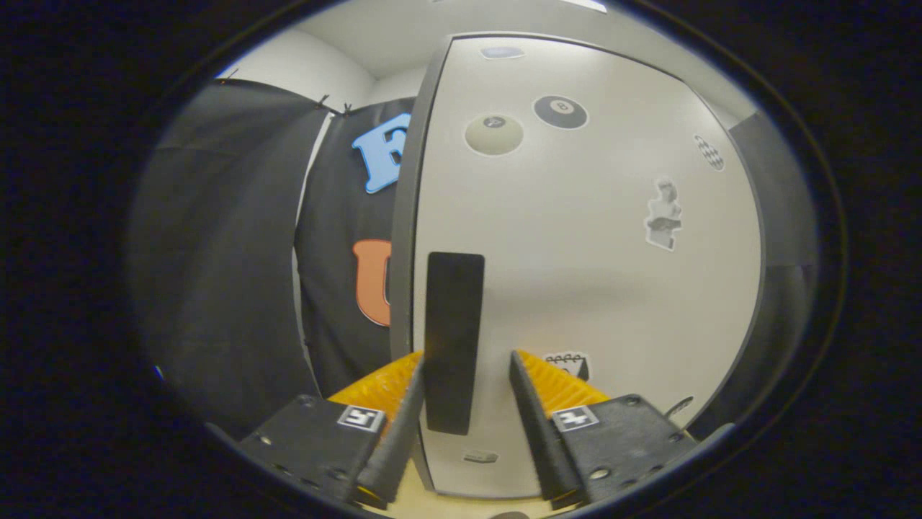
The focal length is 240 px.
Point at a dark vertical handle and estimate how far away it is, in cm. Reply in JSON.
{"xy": [456, 269], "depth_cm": 12.7}
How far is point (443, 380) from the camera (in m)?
0.129
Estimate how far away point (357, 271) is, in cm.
70.7
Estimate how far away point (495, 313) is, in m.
0.157
